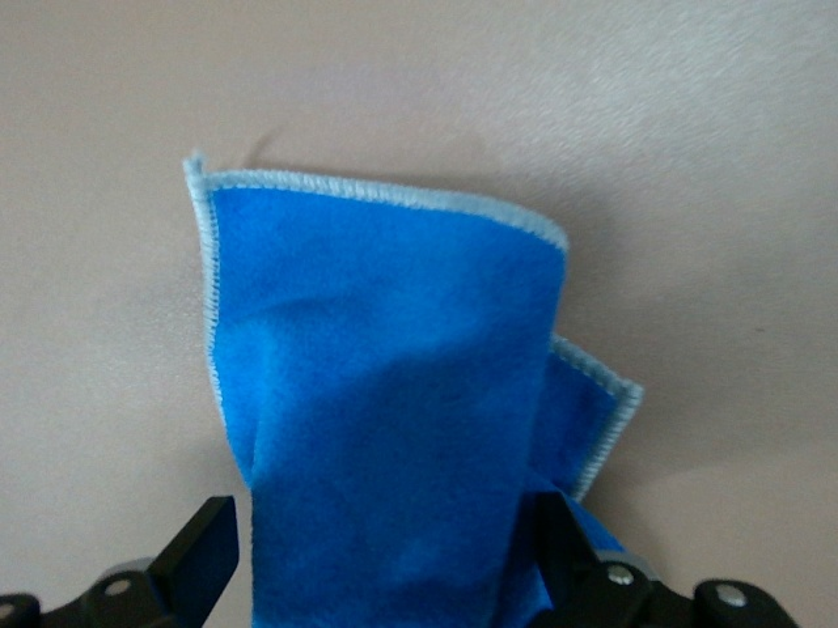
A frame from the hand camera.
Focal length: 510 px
Input: What two moves in the plane at right angles to the fingers would put the TCP in line with the blue cloth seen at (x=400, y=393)?
a: right 5 millimeters, down 43 millimeters
b: right 5 millimeters, up 43 millimeters
Output: b
